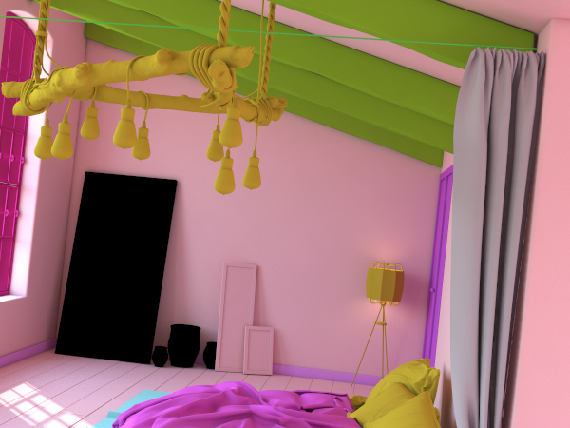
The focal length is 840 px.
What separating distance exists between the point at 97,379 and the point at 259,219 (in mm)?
2733

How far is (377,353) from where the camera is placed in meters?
10.0

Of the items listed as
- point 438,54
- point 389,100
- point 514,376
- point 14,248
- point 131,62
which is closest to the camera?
point 131,62

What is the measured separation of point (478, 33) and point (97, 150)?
6.92 metres

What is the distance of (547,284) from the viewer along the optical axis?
3.99m

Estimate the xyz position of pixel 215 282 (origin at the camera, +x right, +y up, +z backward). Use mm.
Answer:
(-850, -838, -10259)

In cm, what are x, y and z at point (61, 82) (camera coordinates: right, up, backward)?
(-102, 60, -383)

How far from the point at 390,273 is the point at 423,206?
1.00m

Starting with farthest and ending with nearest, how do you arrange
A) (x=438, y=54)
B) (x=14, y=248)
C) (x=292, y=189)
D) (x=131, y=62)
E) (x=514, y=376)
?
(x=292, y=189)
(x=14, y=248)
(x=438, y=54)
(x=514, y=376)
(x=131, y=62)

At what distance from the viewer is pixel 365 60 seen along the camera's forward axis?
6.43m

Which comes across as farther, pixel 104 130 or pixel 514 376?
pixel 104 130

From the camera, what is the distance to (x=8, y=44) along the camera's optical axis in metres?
8.80

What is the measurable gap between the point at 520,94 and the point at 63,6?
5.84 meters

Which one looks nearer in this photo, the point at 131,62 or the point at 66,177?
the point at 131,62

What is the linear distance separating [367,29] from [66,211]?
267 inches

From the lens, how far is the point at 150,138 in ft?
34.0

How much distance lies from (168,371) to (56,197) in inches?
96.7

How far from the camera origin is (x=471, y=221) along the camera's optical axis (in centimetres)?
412

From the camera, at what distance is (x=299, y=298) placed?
33.3ft

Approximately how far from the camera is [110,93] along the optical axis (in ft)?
15.0

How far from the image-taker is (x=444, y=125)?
8.16 meters

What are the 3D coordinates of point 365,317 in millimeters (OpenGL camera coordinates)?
(958, -1230, -10068)
